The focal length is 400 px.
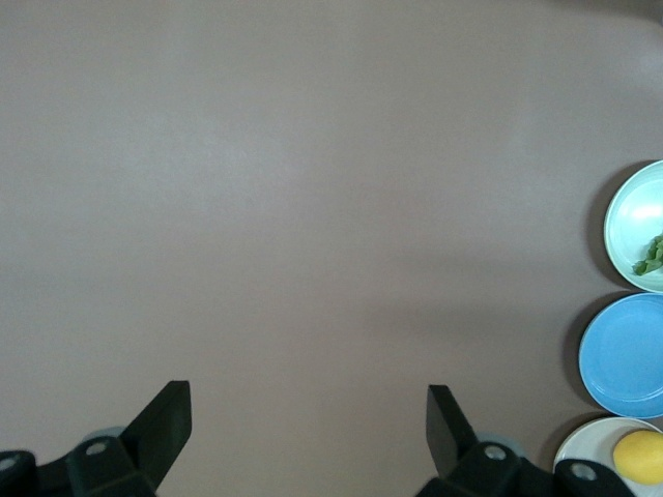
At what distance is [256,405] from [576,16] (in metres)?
0.757

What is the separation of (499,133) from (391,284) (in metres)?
0.277

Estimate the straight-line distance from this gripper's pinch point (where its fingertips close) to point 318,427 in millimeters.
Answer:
532

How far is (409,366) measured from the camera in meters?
0.635

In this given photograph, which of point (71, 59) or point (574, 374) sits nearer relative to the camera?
point (71, 59)

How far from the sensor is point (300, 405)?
0.644 m

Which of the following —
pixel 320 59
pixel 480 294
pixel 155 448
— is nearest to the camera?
pixel 155 448

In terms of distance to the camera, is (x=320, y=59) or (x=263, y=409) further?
(x=263, y=409)

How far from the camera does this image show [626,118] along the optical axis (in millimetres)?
586

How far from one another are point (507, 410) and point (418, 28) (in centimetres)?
60.2

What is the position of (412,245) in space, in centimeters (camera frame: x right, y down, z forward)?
(11.9, -1.1, 61.2)

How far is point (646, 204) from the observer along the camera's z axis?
593mm

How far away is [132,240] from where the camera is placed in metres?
0.616

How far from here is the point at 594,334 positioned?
611 millimetres

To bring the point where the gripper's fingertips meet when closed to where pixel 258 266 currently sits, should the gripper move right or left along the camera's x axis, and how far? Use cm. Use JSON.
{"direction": "left", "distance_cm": 10.7}

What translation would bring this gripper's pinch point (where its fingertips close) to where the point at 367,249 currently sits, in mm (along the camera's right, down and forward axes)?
(60, -68, 449)

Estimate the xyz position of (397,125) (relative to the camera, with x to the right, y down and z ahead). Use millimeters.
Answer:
(92, -188, 592)

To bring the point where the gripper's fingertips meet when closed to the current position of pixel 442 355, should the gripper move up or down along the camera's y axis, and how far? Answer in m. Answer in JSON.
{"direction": "down", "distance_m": 0.100}

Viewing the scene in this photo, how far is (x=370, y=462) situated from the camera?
654 millimetres

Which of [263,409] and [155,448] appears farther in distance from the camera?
[263,409]

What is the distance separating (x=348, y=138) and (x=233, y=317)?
1.071 ft

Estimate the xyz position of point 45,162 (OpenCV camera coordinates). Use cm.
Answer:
(-44.0, -13.8, 60.4)

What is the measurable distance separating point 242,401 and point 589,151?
2.160ft

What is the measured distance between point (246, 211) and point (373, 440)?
41.9cm

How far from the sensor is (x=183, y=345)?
0.635m

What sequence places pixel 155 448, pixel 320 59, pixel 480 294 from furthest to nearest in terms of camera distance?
pixel 480 294 → pixel 320 59 → pixel 155 448

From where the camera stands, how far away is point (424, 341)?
2.066 feet
